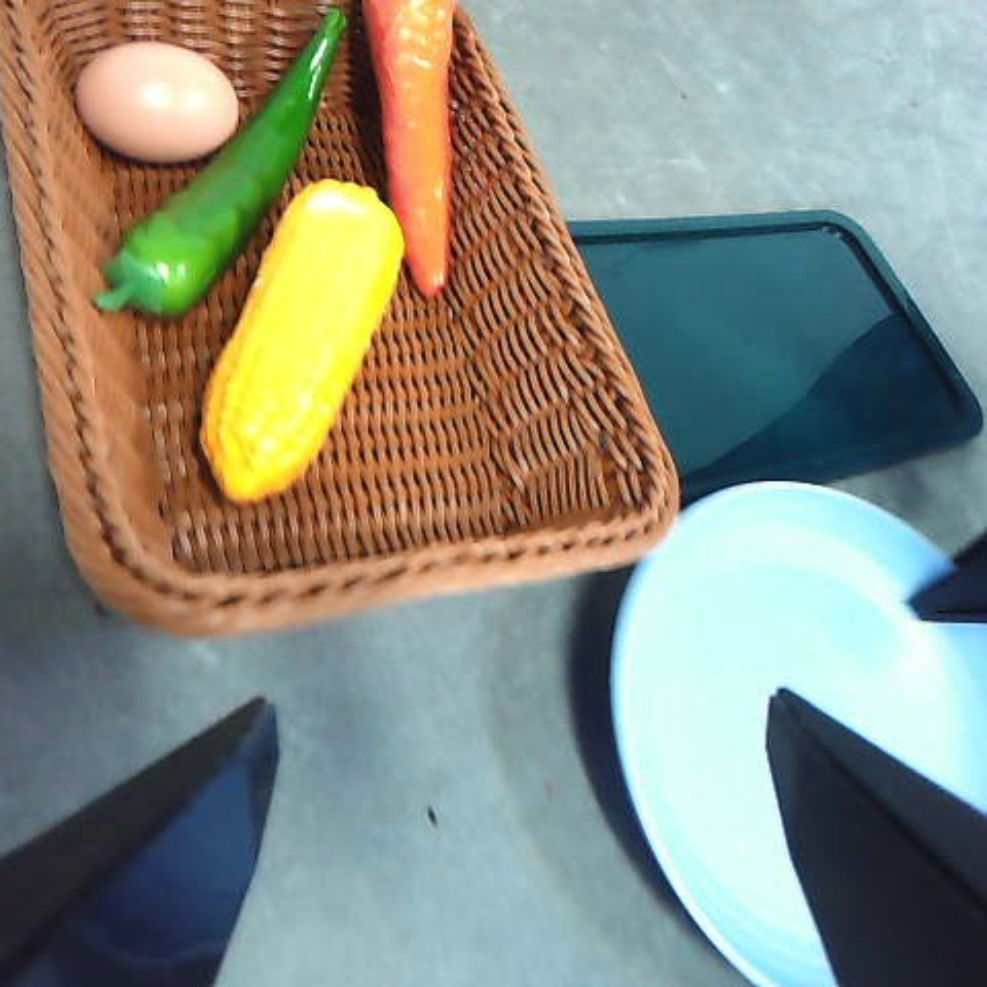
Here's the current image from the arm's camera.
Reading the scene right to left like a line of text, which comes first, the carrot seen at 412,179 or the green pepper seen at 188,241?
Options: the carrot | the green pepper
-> the carrot
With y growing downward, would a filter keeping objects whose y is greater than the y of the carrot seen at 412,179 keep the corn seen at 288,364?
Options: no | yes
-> yes
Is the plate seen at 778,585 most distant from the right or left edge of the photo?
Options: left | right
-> left
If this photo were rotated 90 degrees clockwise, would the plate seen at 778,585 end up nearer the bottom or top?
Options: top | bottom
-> bottom
